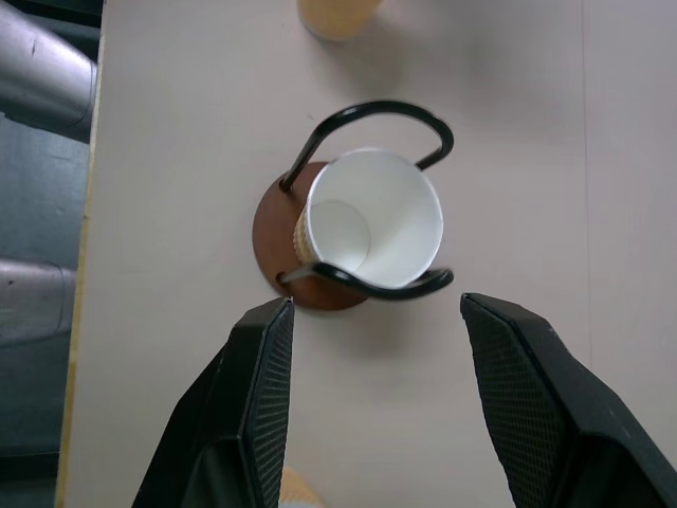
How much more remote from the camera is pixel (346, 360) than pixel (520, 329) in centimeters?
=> 22.2 cm
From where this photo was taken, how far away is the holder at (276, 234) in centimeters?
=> 28.6 cm
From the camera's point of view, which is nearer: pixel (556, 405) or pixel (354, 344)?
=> pixel (556, 405)
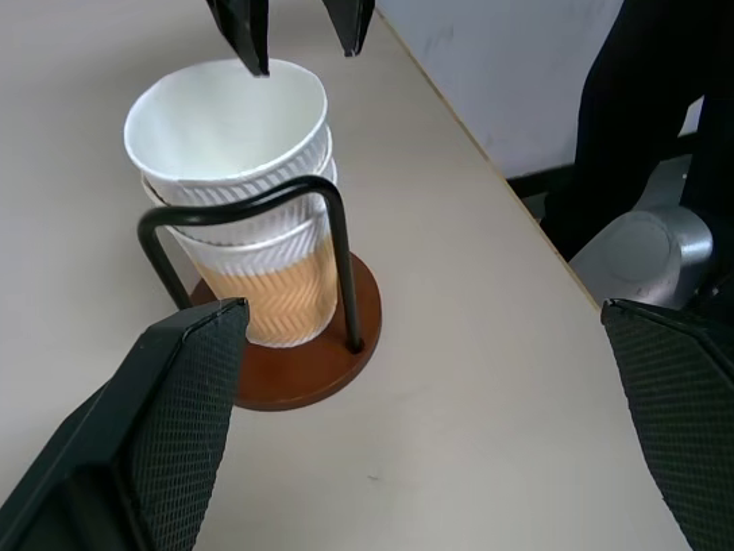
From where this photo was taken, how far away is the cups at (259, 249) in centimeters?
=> 19.8 cm
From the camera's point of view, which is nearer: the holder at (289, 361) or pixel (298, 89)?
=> pixel (298, 89)
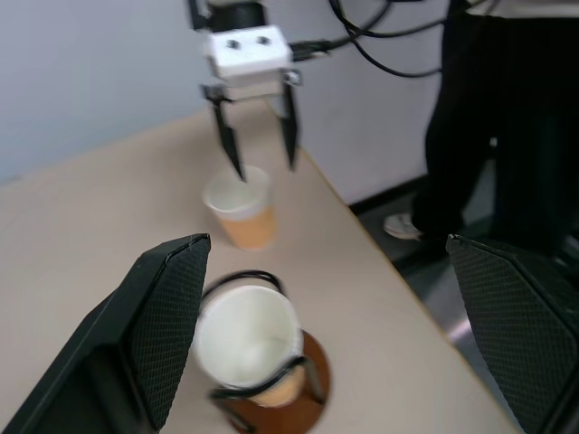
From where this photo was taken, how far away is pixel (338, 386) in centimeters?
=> 31.9 cm
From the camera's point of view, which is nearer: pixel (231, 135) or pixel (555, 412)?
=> pixel (555, 412)
